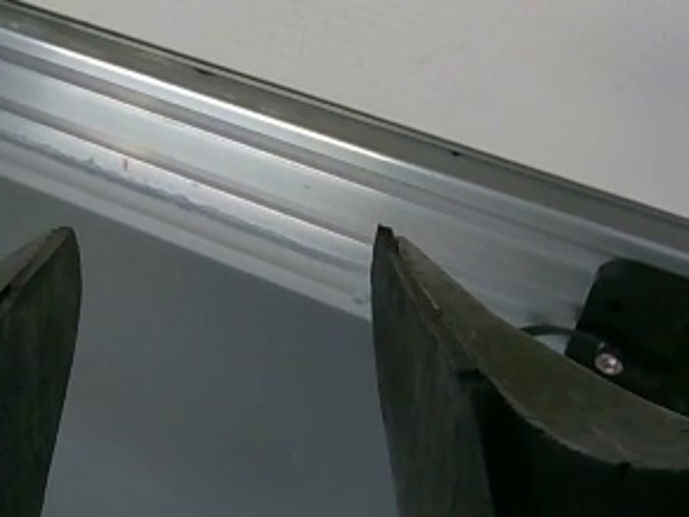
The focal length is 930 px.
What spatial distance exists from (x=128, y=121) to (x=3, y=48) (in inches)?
2.71

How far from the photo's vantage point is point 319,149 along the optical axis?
372mm

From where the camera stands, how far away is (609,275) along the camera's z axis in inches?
13.78

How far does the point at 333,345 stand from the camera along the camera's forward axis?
44.1 centimetres

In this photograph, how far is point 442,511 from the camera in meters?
0.10

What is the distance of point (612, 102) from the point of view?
314 millimetres

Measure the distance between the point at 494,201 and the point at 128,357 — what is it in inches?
9.76

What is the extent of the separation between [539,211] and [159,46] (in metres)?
0.17

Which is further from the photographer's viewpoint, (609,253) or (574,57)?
(609,253)

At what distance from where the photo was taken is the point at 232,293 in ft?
1.46

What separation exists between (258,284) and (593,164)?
0.17 meters

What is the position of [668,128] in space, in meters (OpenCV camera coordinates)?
(0.106, -0.043, 0.313)

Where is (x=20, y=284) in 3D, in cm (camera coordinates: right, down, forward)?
(-4.0, 0.3, 11.2)

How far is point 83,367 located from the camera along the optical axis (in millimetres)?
539

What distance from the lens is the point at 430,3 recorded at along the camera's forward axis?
0.32m

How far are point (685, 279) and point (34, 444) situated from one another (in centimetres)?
27.6

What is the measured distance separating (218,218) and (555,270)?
0.487ft

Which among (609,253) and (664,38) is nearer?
(664,38)

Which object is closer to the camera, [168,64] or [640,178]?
[640,178]

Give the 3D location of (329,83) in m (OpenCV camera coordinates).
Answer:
(-0.006, -0.067, 0.352)

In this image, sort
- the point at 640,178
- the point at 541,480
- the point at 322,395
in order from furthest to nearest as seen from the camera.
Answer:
1. the point at 322,395
2. the point at 640,178
3. the point at 541,480

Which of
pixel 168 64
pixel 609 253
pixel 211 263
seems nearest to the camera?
pixel 609 253

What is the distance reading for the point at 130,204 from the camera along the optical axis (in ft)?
1.43
